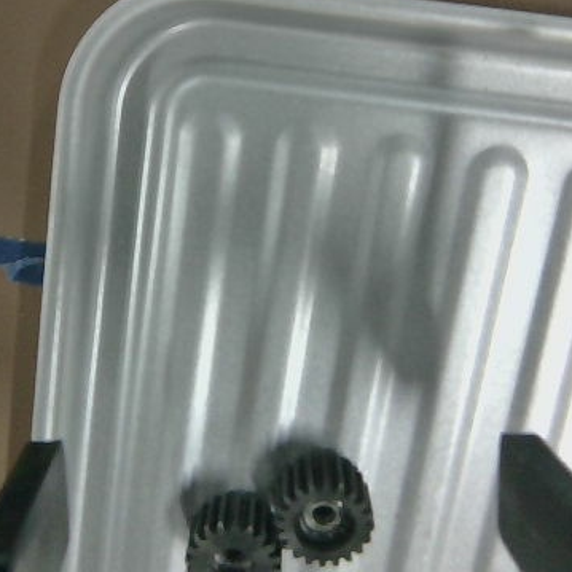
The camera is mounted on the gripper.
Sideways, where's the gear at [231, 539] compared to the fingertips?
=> 1.0 centimeters left
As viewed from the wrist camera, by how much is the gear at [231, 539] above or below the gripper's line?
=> 1.9 centimeters down
